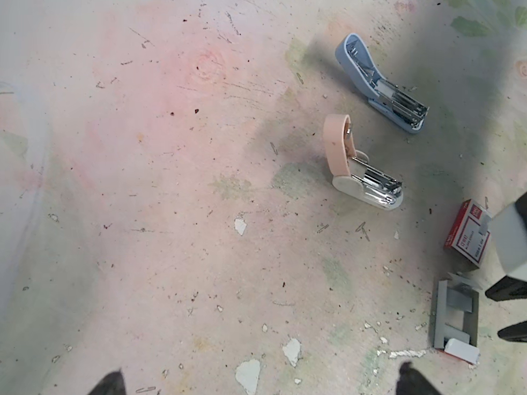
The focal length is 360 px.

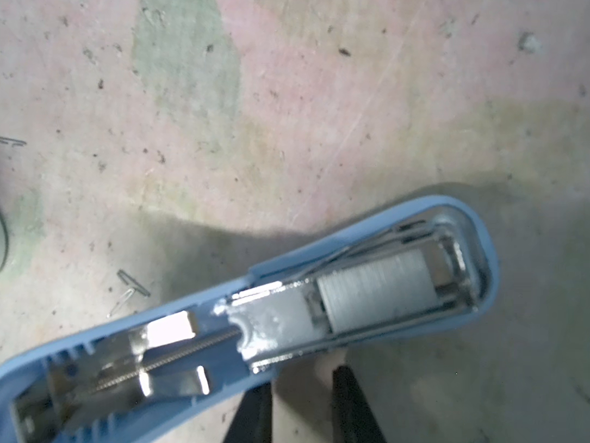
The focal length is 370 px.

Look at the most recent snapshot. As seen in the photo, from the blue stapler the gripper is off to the right.
